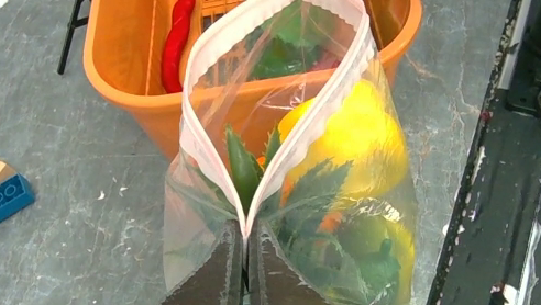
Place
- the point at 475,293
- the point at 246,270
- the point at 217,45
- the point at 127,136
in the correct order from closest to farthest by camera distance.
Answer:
1. the point at 246,270
2. the point at 217,45
3. the point at 475,293
4. the point at 127,136

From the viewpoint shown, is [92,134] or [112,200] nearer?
[112,200]

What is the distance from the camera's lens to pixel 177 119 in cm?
38.2

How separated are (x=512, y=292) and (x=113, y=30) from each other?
42.8 centimetres

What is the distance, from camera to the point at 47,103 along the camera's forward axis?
60.3cm

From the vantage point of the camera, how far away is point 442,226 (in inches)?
17.61

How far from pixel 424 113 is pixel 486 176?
0.302 feet

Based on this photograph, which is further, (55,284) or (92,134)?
(92,134)

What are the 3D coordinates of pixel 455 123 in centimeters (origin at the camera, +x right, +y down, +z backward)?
(19.3, -3.0, -50.3)

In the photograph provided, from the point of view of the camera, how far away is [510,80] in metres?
0.52

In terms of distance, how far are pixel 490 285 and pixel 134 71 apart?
15.28 inches

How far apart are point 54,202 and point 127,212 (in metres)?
0.09

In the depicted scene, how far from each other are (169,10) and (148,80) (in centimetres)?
15.1

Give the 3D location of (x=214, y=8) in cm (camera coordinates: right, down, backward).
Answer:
(-7.3, -18.7, -61.8)

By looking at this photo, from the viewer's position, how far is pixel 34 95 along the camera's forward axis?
2.010ft

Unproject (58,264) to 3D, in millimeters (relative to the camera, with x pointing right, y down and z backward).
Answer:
(-220, 117, -480)

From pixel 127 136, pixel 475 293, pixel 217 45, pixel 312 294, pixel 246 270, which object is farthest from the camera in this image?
pixel 127 136

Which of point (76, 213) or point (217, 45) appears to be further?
point (76, 213)

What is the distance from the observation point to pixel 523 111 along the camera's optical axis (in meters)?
0.50

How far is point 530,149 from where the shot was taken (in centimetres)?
47.3

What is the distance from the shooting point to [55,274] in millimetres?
476

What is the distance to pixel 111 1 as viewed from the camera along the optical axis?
0.45 m

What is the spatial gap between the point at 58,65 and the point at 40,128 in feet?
0.34
